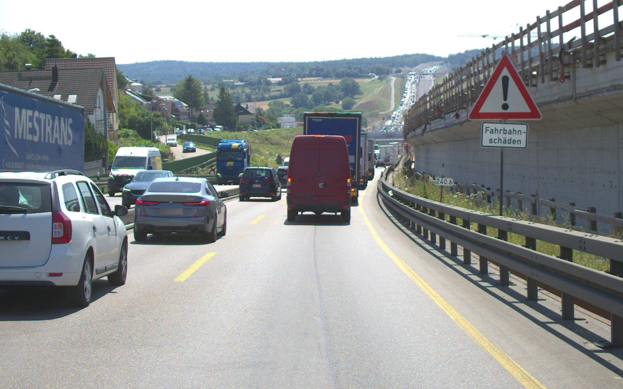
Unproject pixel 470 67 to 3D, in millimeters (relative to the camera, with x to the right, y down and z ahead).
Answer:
(6442, -5095, 46767)

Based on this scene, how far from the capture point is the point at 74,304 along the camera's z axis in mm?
12353

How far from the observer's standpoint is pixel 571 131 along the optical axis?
3317 centimetres

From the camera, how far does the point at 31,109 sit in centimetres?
3493

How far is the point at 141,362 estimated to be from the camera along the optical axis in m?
9.42

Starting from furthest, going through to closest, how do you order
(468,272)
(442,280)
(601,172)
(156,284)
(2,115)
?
(2,115) → (601,172) → (468,272) → (442,280) → (156,284)

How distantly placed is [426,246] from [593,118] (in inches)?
249

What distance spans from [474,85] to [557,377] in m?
38.8

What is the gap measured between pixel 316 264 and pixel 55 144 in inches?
791

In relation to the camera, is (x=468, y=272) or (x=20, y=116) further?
(x=20, y=116)

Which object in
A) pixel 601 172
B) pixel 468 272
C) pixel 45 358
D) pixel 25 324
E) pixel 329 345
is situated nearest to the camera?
pixel 45 358

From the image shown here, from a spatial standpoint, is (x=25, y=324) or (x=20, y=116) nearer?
(x=25, y=324)

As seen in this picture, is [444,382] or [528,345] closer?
[444,382]

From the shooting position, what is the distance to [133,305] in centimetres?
1343

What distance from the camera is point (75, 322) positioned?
11889 millimetres

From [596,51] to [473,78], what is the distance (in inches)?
874

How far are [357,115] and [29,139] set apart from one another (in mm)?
19531

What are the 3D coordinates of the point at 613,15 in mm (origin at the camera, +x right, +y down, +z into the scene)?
(6098, -3602, 23370)

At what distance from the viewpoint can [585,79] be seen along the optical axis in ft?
87.0

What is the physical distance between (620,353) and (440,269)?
910 centimetres

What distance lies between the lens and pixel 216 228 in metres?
24.4

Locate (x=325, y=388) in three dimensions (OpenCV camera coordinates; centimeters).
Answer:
(10, 139, 835)

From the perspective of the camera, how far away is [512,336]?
11.3 meters
